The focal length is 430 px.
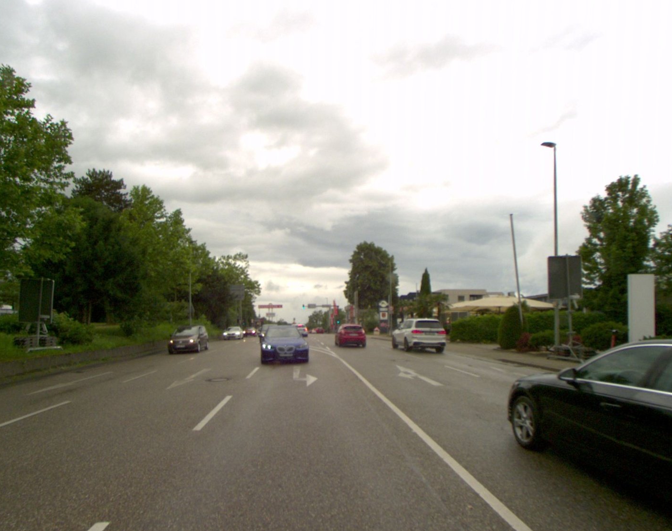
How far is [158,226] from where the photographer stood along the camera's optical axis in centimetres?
3160

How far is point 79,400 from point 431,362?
13160 mm

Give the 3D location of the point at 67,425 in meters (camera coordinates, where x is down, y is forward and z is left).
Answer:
(2.78, 6.85, 4.72)

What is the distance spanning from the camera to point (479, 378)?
12988 millimetres

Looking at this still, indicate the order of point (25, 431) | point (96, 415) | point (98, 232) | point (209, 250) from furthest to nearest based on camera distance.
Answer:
1. point (209, 250)
2. point (98, 232)
3. point (96, 415)
4. point (25, 431)

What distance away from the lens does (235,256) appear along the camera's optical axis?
71.3m

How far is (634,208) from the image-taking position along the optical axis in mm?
32632

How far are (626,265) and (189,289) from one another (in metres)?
37.2

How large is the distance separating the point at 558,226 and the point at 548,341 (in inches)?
187

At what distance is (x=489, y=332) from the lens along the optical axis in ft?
101

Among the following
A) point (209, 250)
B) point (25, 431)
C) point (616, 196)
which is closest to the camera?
point (25, 431)

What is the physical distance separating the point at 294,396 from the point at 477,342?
23.8m

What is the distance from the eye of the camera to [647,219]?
32.3 metres

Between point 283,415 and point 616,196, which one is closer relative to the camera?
point 283,415

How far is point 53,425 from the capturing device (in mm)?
6936

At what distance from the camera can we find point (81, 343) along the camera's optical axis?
57.4ft

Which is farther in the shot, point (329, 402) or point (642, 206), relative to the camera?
point (642, 206)

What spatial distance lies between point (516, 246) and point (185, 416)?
66.0 ft

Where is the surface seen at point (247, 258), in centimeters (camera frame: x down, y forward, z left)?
(-98, 7266, 1520)

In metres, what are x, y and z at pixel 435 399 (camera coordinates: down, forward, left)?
(2.91, 9.31, -2.10)

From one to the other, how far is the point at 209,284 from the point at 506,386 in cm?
4327

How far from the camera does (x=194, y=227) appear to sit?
42184 millimetres
